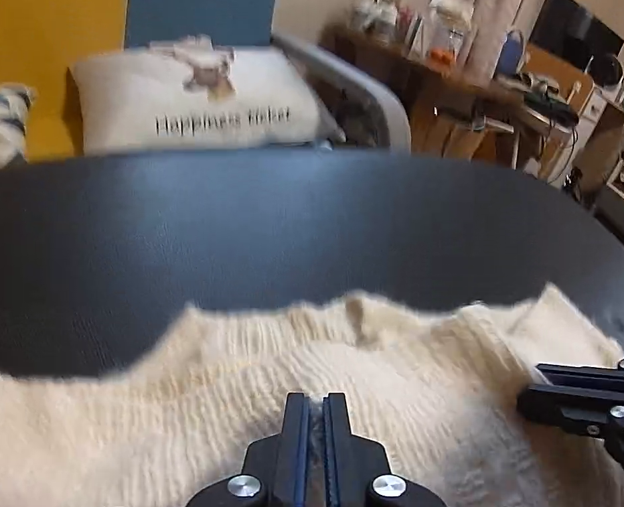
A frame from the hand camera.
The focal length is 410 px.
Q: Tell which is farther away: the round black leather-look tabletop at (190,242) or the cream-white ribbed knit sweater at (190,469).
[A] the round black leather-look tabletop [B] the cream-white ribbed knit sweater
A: [A]
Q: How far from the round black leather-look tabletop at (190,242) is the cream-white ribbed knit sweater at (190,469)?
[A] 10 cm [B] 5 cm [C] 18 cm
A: [C]
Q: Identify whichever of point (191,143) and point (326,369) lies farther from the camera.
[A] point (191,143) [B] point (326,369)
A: [A]
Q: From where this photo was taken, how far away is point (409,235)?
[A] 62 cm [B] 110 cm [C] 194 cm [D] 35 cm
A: [D]
